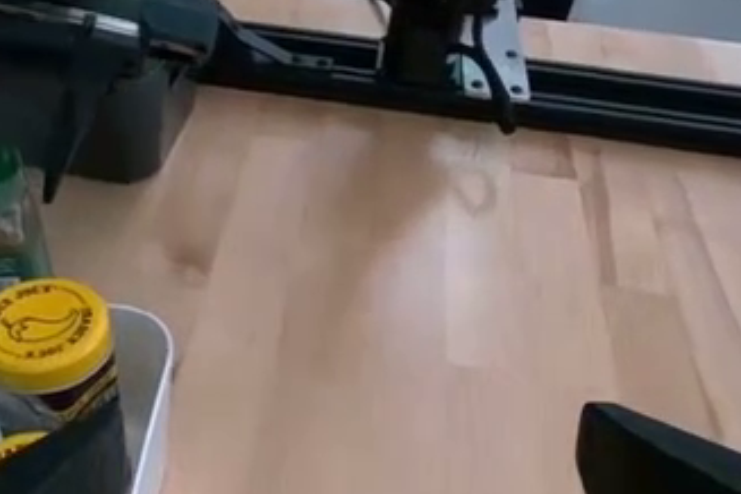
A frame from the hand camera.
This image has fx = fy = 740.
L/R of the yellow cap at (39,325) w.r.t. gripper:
left
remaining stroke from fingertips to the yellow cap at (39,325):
148 millimetres
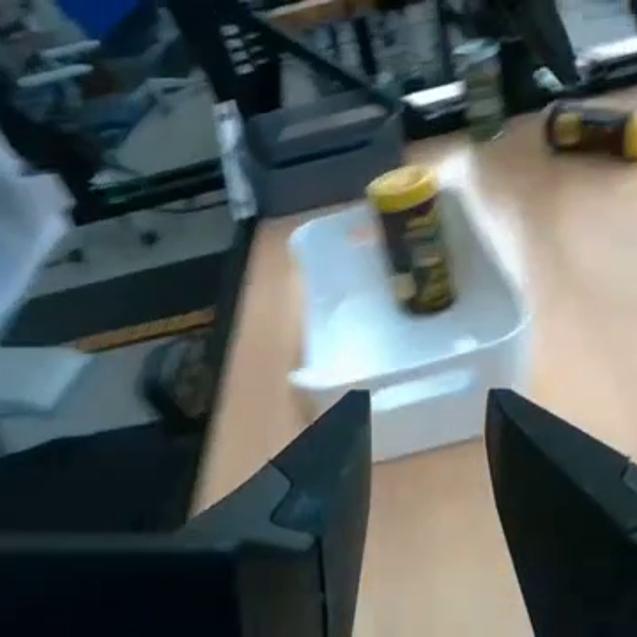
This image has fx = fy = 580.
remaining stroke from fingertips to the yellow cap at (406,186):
311 millimetres
